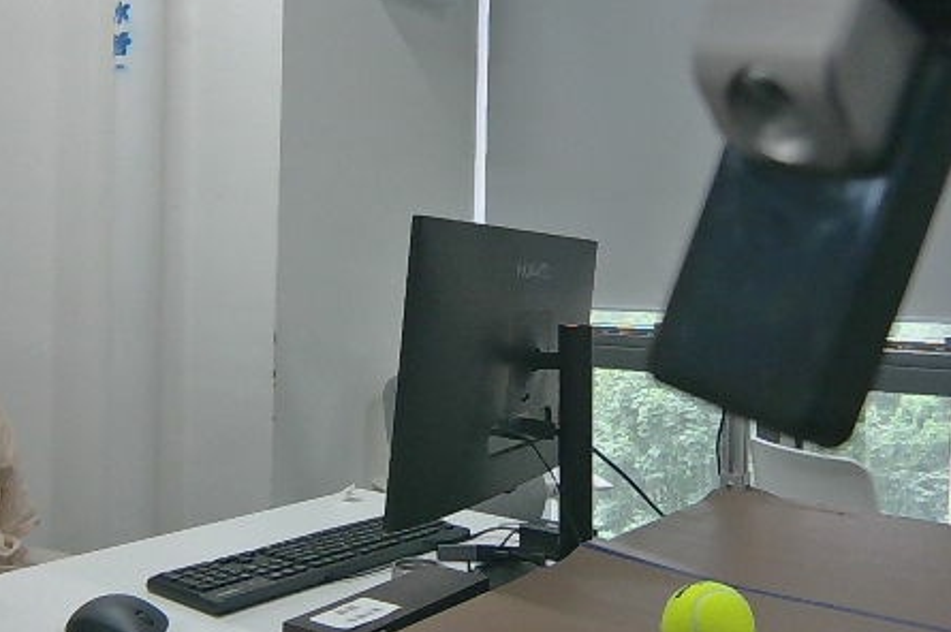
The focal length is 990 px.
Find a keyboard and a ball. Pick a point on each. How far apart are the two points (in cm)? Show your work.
Keyboard: at (231, 583), depth: about 116.4 cm
Ball: at (706, 620), depth: about 71.8 cm
Difference in the image plane: about 47.9 cm
Depth difference = 116.4 - 71.8 = 44.6 cm
Distance = sqrt(difference in the image plane^2 + depth difference^2) = sqrt(47.9^2 + 44.6^2) = 65.4 cm
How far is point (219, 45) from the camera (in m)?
2.33
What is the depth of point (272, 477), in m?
2.27
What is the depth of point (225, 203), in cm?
232.1
